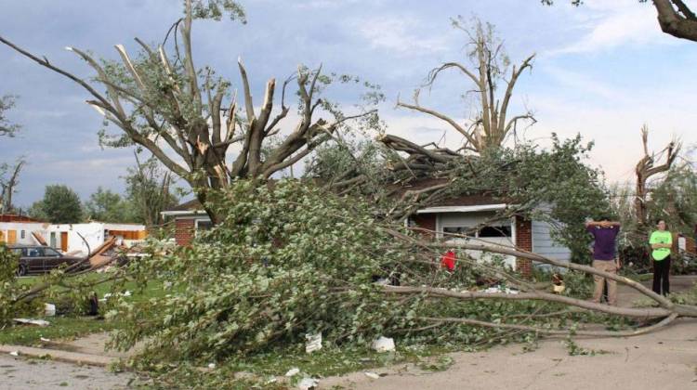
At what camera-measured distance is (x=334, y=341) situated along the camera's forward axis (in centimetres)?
755

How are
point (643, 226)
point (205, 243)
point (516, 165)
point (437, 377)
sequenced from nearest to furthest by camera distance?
1. point (437, 377)
2. point (205, 243)
3. point (516, 165)
4. point (643, 226)

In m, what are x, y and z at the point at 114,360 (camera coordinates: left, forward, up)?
(2.62, 7.27, -1.86)

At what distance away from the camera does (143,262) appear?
856 cm

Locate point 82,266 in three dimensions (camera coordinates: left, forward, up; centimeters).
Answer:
(487, 1184, -132)

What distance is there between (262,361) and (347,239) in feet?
6.55

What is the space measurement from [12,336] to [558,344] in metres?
7.54

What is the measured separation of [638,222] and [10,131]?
3944cm

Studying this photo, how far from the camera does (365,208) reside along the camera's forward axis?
10539 millimetres

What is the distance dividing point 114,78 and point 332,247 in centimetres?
1149

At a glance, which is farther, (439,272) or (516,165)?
(516,165)

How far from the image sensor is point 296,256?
26.3 feet

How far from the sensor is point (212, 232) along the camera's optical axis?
9.16m

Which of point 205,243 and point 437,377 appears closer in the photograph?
point 437,377

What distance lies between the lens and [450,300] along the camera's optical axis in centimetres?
837

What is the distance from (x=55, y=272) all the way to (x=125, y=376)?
3.56 metres

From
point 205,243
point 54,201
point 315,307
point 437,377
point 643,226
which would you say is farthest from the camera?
point 54,201

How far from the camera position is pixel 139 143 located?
57.8ft

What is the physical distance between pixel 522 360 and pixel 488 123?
24821mm

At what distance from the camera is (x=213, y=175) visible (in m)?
16.5

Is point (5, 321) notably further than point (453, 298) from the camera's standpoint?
Yes

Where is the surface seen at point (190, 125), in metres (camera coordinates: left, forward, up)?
(3.90, 15.93, 1.70)

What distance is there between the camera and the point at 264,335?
719cm
